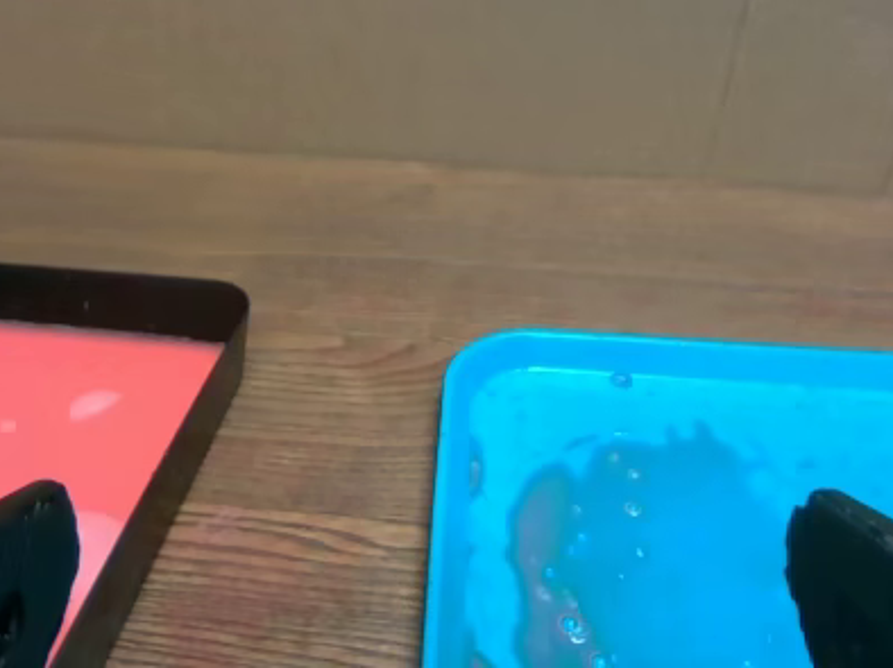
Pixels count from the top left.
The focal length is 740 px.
What's the camera depth reading for the tray at x=638, y=449?
Answer:
Approx. 13.2 inches
How far to the side of the end effector does the tray at x=638, y=449 lie?
Answer:
3.6 inches right
